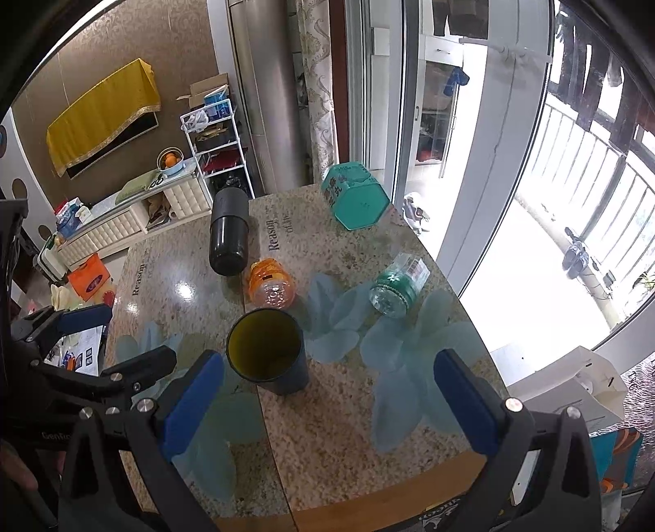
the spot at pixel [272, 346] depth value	0.291 metres
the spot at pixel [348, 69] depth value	1.090 metres
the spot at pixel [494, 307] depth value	1.209 metres
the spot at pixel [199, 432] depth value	0.263 metres
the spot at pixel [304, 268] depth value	0.422 metres
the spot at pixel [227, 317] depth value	0.372 metres
